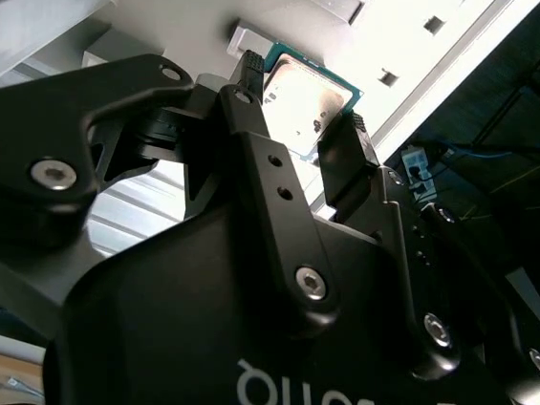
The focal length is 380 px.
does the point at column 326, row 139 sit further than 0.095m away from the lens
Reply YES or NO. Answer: YES
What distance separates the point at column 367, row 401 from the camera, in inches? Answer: Roughly 2.6in.
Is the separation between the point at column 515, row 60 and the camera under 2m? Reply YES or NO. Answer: YES
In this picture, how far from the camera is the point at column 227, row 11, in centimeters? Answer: About 21.1cm.
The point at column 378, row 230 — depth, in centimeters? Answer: It's 11.0cm away.
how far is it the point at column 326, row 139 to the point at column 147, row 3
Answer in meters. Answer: Around 0.135m, point to point.
